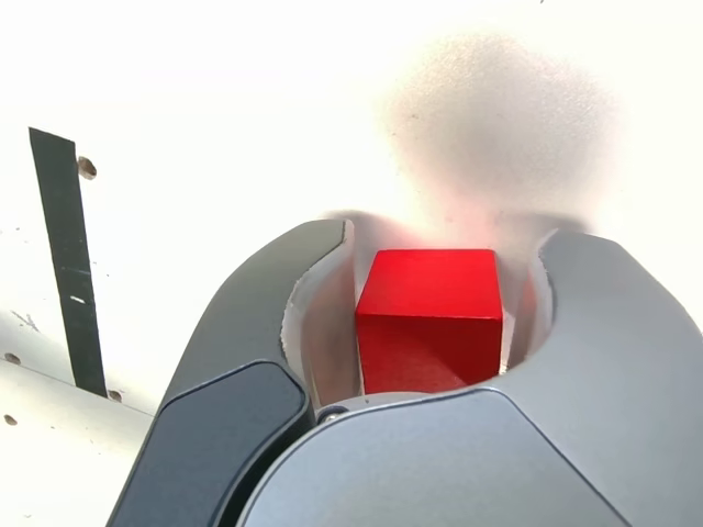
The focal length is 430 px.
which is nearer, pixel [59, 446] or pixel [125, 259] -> pixel [125, 259]
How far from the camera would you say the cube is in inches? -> 4.6 inches
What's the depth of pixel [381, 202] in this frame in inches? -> 5.8 inches
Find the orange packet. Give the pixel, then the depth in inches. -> I can't find the orange packet in this picture.
